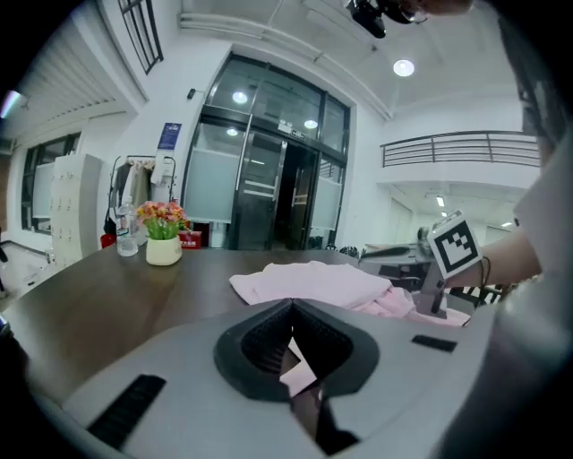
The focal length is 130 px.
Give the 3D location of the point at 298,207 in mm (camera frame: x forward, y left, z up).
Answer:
(3254, -231, 571)

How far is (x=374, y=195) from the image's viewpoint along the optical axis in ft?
11.786

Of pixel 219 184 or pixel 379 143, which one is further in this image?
pixel 379 143

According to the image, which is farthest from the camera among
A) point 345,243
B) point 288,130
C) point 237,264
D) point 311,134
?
point 345,243

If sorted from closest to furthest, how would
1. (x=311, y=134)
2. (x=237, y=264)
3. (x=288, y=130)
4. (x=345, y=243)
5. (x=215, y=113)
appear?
(x=237, y=264) < (x=215, y=113) < (x=288, y=130) < (x=311, y=134) < (x=345, y=243)

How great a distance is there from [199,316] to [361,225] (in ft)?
13.080

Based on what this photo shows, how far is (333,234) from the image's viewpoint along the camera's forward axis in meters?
3.547

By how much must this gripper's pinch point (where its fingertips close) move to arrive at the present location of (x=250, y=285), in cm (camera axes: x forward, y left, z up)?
(19.7, 10.2, -7.8)

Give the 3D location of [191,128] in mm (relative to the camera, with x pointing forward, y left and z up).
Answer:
(1559, 1549, 1622)

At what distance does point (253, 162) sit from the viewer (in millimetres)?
2337

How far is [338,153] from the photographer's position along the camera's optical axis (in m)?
3.047

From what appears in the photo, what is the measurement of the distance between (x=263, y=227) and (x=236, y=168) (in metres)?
1.229

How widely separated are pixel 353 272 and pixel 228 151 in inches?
104.88

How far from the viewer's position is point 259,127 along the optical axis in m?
2.169

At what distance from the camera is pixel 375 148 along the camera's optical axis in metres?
3.316

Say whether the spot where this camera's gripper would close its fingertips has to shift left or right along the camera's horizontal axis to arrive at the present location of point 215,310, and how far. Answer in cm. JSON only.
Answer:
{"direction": "left", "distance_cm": 14.7}

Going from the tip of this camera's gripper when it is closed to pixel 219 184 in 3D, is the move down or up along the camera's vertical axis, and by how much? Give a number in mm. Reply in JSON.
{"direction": "up", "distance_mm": 885}

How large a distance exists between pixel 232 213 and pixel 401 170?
4.292 meters

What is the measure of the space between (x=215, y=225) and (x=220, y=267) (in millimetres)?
2241

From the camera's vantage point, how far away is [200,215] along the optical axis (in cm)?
214.9

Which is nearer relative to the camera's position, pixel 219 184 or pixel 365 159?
pixel 219 184

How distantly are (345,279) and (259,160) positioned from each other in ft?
8.445

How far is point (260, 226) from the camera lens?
8.588 feet

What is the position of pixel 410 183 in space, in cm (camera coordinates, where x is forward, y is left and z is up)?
(279.2, -324.0, 127.6)

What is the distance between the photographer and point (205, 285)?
0.288 meters

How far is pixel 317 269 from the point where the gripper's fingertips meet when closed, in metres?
0.411

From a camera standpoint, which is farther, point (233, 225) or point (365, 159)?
point (365, 159)
